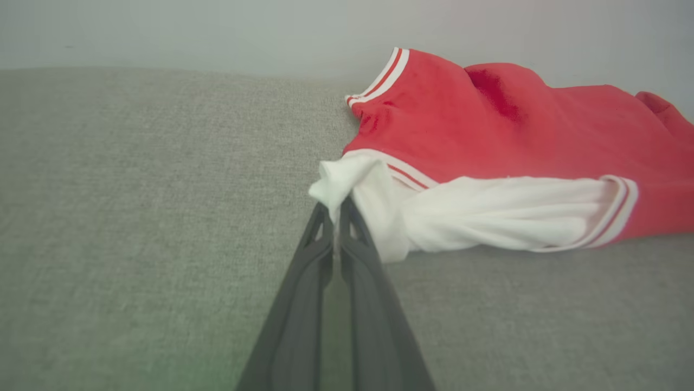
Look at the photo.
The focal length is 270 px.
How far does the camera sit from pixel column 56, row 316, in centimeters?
roughly 9.6 cm
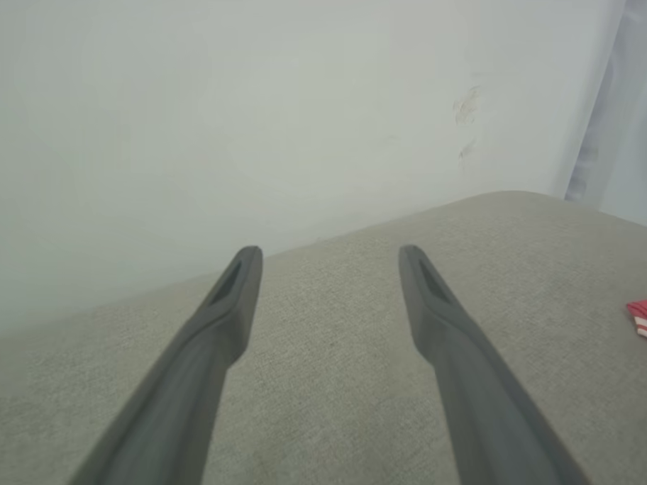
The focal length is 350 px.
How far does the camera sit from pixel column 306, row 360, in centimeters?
roughly 24.0 cm
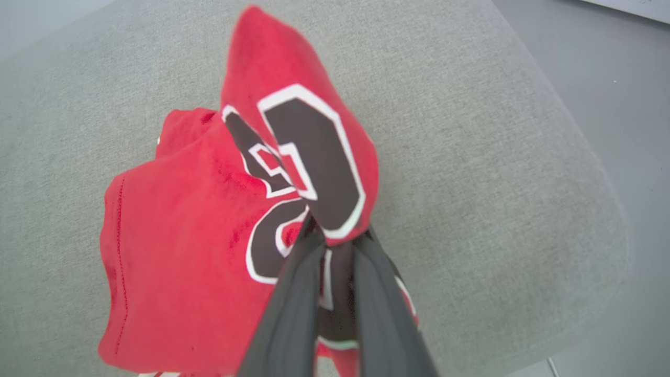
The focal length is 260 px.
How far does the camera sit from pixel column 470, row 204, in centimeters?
roughly 18.3 cm
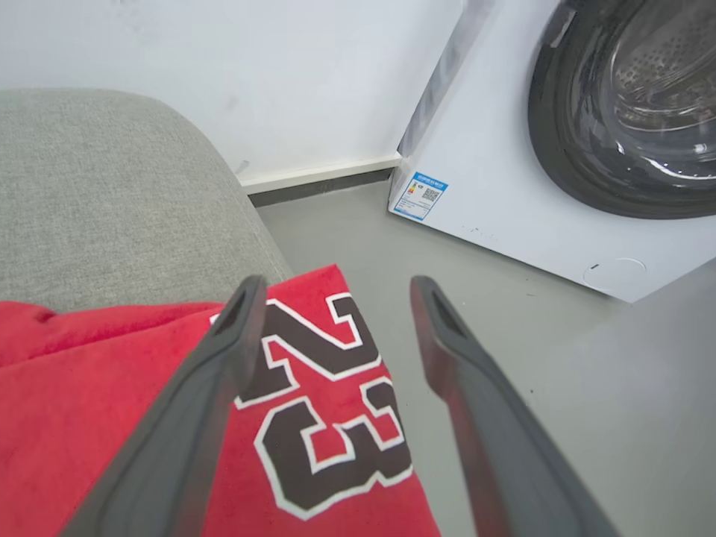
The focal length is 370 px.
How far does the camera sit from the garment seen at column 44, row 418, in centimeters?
roughly 11.7 cm
